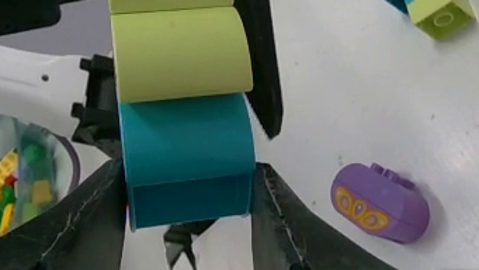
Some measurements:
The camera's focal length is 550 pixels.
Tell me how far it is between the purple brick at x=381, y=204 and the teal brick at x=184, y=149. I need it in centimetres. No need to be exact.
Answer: roughly 27 cm
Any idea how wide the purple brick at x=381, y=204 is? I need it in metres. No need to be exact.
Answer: roughly 0.04 m
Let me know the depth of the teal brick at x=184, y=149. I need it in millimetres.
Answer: roughly 132 mm
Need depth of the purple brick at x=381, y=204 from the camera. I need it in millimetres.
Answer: roughly 364 mm
